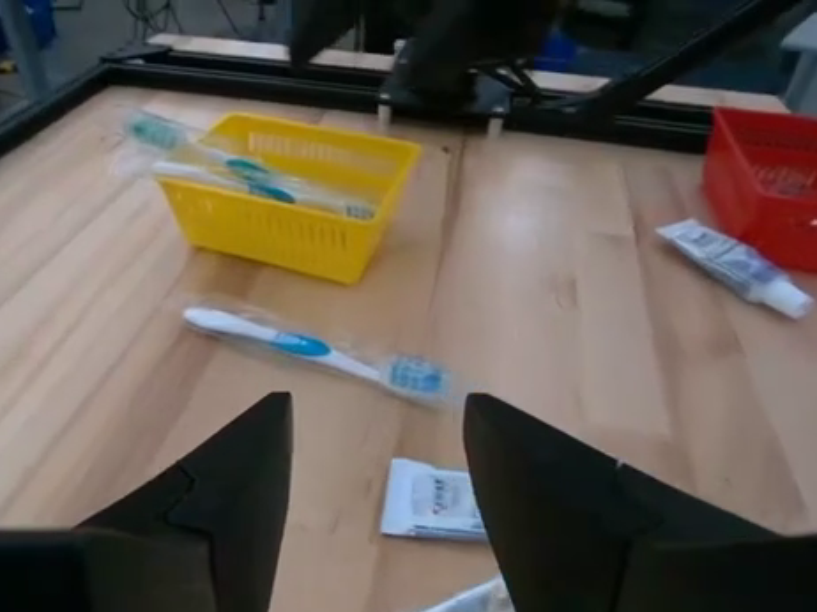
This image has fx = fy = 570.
To avoid a collision with the white toothpaste tube @ (733,262), should the gripper sidestep left or right?
[a] right [b] left
Answer: [b] left
is the small silvery tube @ (476,611) closer to the camera than the white toothpaste tube @ (733,262) or farther? choose one please
[a] farther [b] closer
Answer: [b] closer
So, is the small silvery tube @ (476,611) currently left of my fingers?
[a] No [b] Yes
Answer: [a] No
